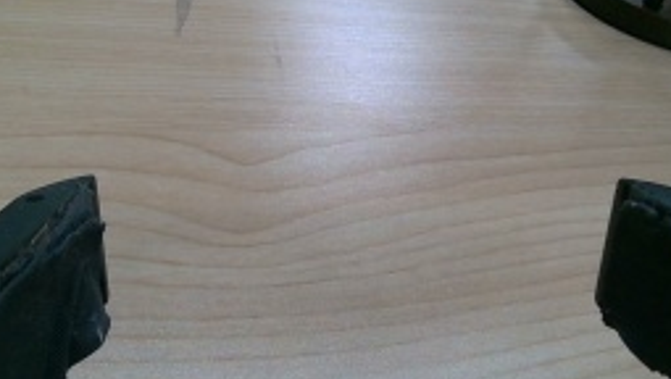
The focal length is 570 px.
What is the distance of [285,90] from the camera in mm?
192

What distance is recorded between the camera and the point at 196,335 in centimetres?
12.6

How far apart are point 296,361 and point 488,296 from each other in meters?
0.05

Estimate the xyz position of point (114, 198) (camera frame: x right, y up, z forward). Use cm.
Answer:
(-5.9, -0.2, 14.9)

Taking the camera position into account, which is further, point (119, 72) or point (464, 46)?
point (464, 46)

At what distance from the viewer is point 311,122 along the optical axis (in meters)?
0.18

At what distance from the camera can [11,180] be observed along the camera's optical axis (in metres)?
0.15

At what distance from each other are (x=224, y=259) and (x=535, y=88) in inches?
5.35

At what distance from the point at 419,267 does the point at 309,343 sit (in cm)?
3.7

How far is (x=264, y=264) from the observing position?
14.2cm

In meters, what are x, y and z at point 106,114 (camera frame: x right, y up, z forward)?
(-0.070, 0.023, 0.171)

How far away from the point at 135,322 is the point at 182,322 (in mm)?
11

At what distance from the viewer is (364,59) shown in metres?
0.21

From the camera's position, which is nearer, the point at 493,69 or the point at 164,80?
the point at 164,80

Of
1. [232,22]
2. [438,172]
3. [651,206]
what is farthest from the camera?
[232,22]

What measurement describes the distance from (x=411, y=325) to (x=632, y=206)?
62 millimetres

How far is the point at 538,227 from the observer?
0.17m

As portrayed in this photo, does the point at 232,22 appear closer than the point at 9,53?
No

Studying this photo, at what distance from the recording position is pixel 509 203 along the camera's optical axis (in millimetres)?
171

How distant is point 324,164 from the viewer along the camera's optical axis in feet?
0.56

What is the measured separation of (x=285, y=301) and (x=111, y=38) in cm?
12.1

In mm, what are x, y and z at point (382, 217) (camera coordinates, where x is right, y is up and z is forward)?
(13, -8, 160)

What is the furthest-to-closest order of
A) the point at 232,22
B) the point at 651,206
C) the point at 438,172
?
the point at 232,22
the point at 438,172
the point at 651,206
